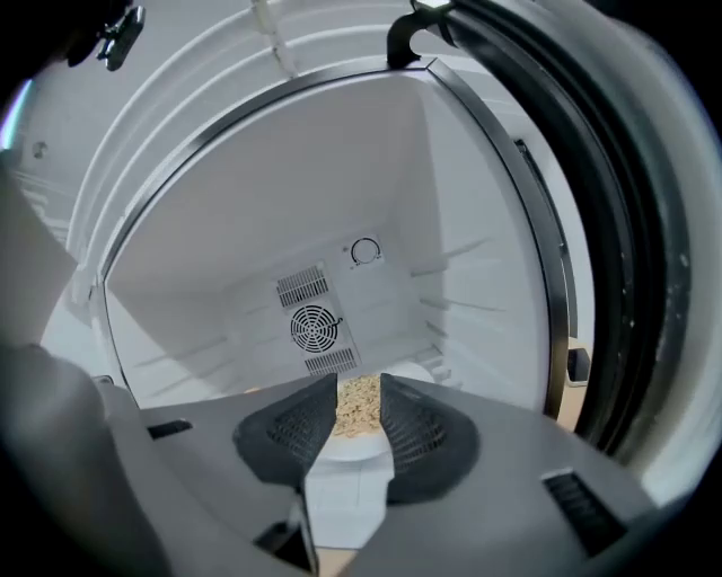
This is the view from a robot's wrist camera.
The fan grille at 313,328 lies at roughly 28 cm from the camera.
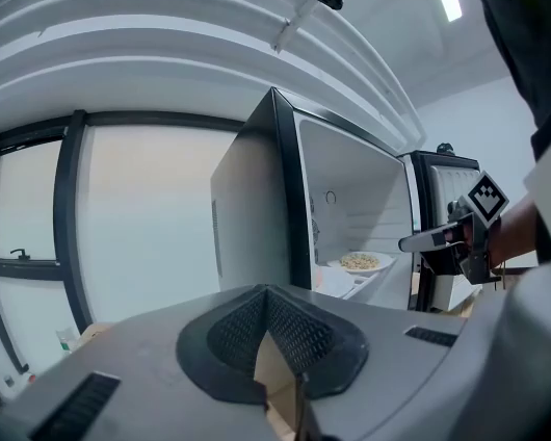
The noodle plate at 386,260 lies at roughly 34 cm from the camera.
